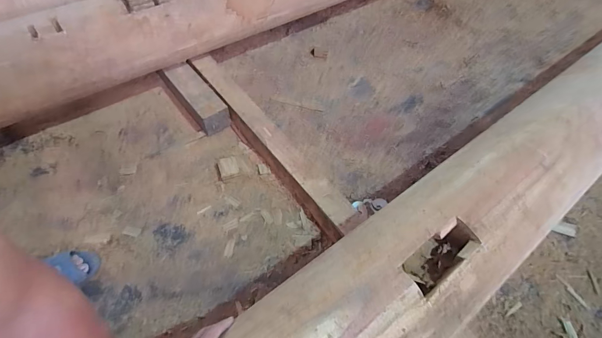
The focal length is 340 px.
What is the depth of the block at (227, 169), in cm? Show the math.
Opposite edges: (225, 157), (231, 177)
True size ≈ 6.7 cm
Size in the image = √((231 − 225)² + (177 − 157)²) = 21 px
Depth = focal length × true size ÷ size in the image = 340 × 6.7 ÷ 21 = 108.5 cm
